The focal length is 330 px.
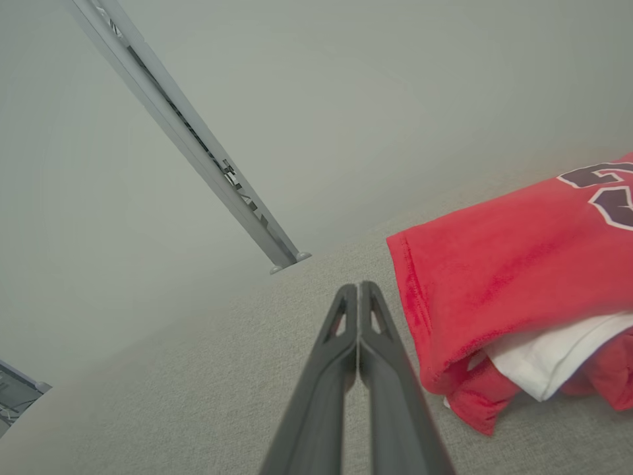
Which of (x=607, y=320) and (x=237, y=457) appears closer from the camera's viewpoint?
(x=607, y=320)

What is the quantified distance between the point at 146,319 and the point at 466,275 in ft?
3.118

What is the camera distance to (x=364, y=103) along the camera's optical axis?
2.061 ft

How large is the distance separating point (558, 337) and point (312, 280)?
0.295m

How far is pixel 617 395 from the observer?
0.414 ft

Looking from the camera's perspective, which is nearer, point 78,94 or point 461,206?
point 461,206

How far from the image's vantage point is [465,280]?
20.0 cm

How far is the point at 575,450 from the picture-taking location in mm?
137

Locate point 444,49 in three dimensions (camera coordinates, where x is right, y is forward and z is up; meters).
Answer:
(0.224, 0.570, 0.331)

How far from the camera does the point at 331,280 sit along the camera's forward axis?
0.380 meters

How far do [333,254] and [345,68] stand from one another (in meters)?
0.370

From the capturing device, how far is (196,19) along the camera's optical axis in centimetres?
60.1

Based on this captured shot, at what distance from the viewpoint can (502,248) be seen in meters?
0.203

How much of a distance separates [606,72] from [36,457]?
1.088m

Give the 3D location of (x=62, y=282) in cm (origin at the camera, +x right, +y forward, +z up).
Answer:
(-65.6, 89.6, -11.7)

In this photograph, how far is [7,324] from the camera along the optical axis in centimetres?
98.8

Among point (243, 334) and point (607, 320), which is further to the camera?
point (243, 334)

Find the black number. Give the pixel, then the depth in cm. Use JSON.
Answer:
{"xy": [624, 212], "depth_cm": 17.3}
